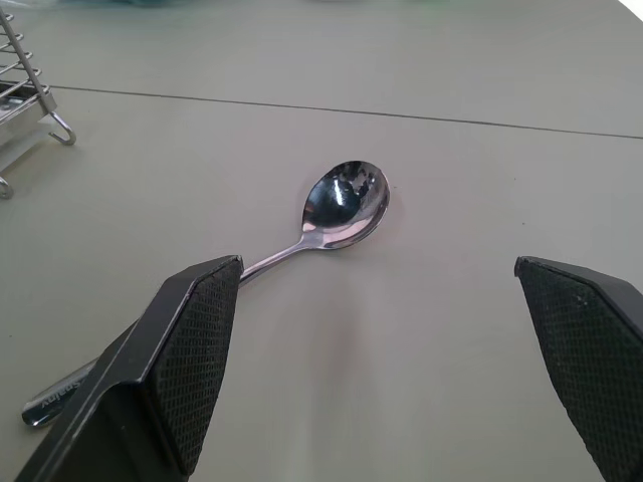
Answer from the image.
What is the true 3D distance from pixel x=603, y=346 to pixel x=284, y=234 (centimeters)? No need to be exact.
Roughly 15 cm.
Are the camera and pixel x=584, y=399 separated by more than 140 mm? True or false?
False.
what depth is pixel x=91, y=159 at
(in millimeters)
Close to 244 mm.
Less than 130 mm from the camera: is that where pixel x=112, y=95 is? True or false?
False.
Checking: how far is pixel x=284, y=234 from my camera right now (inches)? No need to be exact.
Approximately 8 in.
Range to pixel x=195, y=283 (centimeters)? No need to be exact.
About 8 cm.
